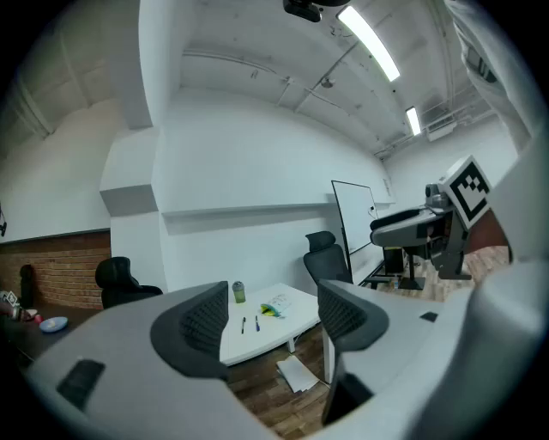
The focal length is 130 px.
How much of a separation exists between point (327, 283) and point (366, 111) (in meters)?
3.305

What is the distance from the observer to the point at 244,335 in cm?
46.1

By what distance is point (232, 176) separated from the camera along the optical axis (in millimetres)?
1045

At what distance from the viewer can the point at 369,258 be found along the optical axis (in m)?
2.086

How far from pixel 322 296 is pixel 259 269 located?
115.1 cm

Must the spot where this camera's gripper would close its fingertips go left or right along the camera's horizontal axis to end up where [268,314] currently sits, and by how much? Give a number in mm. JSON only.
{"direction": "left", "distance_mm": 37}

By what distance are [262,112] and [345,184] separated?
1.457 m

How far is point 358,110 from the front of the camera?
1.797 m

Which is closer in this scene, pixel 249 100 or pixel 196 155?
pixel 196 155

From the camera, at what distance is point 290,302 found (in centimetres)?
71.7

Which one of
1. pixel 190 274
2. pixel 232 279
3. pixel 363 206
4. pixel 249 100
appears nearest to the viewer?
pixel 190 274

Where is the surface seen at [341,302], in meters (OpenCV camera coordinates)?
(0.038, 0.048, 0.060)

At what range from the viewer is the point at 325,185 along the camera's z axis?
1616 mm

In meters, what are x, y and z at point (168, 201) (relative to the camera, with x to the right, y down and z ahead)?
(-0.749, -0.118, 0.775)

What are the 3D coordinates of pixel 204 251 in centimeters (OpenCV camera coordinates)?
(-55.9, 27.2, 96.5)

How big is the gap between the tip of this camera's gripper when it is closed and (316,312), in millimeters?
663

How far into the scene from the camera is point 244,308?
0.719m

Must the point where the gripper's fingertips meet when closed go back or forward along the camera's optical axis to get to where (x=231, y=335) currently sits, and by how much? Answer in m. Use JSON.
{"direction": "forward", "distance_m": 0.352}

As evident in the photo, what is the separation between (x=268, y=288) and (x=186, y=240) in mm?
788

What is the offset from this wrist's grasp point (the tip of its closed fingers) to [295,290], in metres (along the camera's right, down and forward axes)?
(0.158, 0.494, 0.780)

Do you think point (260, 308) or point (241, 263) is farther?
point (241, 263)

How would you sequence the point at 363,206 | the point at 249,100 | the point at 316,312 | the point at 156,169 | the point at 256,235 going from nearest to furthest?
the point at 316,312 → the point at 156,169 → the point at 256,235 → the point at 249,100 → the point at 363,206

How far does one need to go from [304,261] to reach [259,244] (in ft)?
1.448

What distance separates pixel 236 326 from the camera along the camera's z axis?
539 millimetres

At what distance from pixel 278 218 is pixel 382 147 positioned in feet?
13.982

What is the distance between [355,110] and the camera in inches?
71.21
